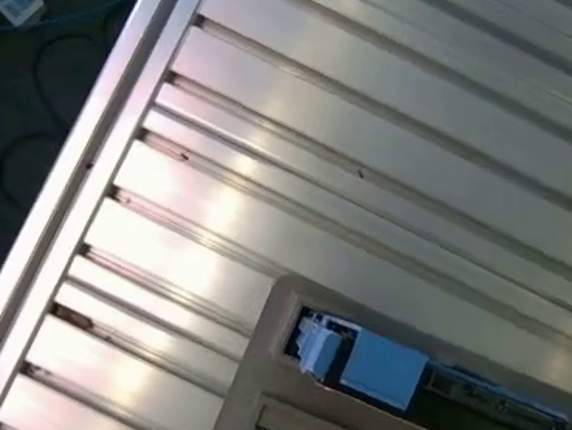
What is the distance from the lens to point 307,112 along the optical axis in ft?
1.28

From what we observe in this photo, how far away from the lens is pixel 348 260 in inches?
14.92

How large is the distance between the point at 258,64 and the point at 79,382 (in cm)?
22.5

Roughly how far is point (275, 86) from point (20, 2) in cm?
105.2

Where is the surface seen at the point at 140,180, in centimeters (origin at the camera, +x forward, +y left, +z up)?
(38.3, 9.0, 2.0)

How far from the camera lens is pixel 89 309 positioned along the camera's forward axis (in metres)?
0.37

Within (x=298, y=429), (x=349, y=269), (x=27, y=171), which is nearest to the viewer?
(x=298, y=429)

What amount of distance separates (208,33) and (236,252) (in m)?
0.14

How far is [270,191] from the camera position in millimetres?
387

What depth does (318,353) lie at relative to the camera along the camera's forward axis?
21.1 cm

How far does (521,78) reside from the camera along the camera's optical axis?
0.40 metres

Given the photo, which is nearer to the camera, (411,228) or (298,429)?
(298,429)

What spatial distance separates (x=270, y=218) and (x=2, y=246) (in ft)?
3.22

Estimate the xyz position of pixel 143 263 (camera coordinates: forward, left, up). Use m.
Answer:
(0.376, 0.087, -0.030)

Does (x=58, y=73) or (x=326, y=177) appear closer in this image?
(x=326, y=177)

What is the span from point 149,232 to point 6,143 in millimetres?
974

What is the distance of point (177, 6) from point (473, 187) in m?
0.22

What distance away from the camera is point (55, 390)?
365 millimetres

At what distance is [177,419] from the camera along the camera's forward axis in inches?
14.32

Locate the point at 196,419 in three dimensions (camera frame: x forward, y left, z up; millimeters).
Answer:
(364, 55, -124)

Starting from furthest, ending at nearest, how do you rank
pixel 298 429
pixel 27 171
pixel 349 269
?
pixel 27 171 → pixel 349 269 → pixel 298 429

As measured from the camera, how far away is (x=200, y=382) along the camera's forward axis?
14.48 inches

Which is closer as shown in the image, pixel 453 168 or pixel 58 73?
pixel 453 168
